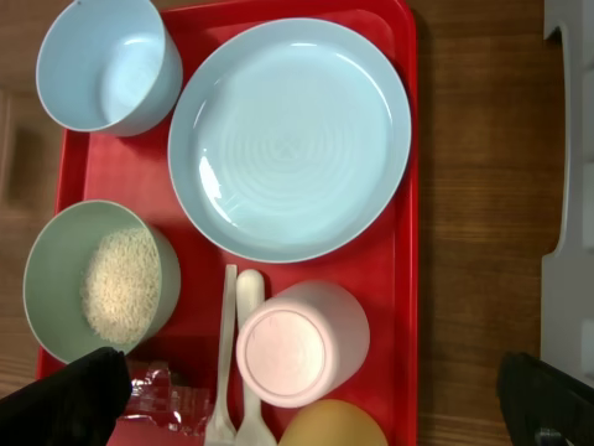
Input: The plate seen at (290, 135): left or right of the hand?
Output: Left, as far as I can tell.
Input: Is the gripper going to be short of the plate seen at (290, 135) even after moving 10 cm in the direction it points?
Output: yes
